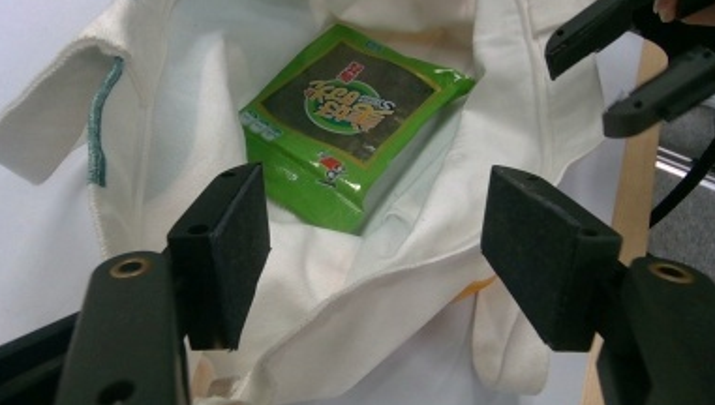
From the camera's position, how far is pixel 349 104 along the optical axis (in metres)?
0.265

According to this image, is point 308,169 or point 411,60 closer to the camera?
point 308,169

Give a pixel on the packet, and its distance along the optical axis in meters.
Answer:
(351,128), 0.252 meters

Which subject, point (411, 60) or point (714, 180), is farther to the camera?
point (714, 180)

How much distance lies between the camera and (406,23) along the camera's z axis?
1.043 feet

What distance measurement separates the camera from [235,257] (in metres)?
0.084

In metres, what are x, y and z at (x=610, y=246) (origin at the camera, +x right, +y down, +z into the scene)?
(0.047, 0.008, 0.076)

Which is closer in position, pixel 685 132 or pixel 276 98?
pixel 276 98

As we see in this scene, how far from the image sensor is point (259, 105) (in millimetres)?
252

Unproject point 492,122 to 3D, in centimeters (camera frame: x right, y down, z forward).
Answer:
(8.0, -4.7, 24.4)

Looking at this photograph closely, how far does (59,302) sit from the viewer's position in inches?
7.63

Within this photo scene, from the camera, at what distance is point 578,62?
22.2 centimetres

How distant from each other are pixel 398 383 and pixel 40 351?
158mm

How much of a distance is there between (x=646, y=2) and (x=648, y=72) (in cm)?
20.5

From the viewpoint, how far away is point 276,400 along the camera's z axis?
154 millimetres

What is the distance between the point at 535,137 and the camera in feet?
0.756

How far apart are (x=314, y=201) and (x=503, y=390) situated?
0.133 meters

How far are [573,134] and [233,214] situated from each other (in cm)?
20.2
